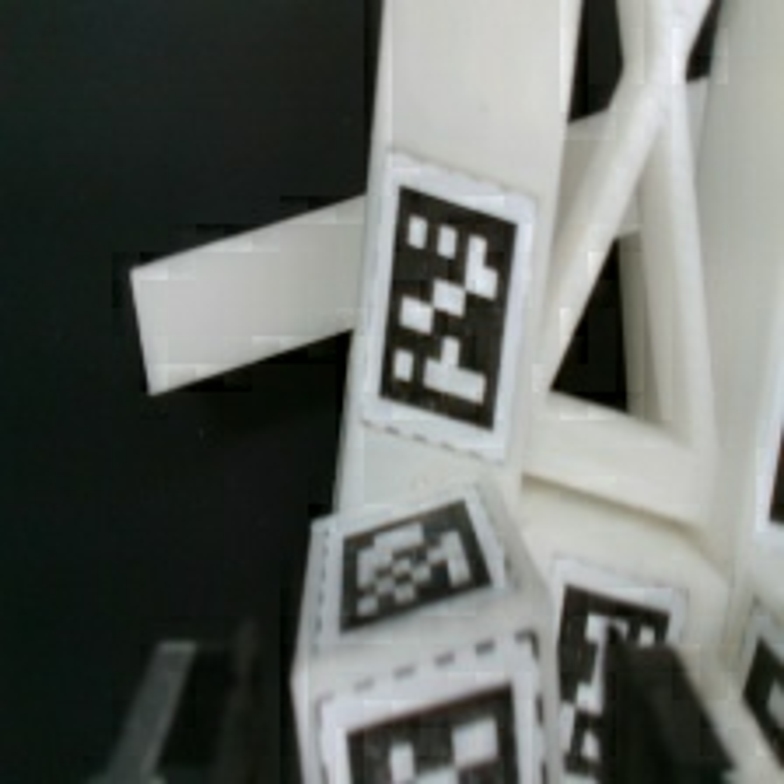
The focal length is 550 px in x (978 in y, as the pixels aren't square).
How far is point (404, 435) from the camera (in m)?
0.09
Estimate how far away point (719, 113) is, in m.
0.11
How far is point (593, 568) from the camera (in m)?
0.10
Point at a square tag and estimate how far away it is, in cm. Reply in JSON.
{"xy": [446, 323], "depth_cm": 9.0}
